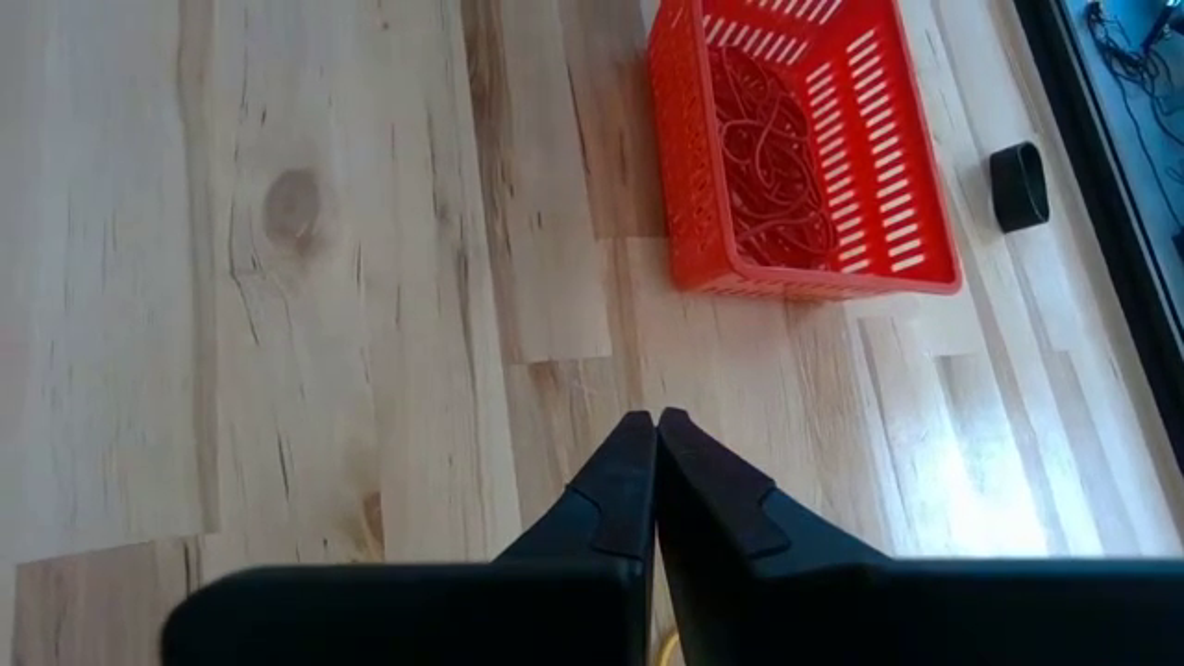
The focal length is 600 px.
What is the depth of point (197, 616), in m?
0.034
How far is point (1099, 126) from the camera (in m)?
0.395
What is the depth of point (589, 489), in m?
0.072
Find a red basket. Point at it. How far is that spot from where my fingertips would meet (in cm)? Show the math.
Where the fingertips would meet: at (662, 436), depth ≈ 10.9 cm
Red basket: at (827, 43), depth ≈ 29.2 cm
Ahead = object depth - fingertip depth = 29.2 - 10.9 = 18.3 cm
Right of the fingertips ≈ 9.8 cm
Down from the fingertips ≈ -16.1 cm
Straight-line distance = √(ahead² + right² + down²) = √(18.3² + 9.8² + (-16.1)²) = 26.3 cm
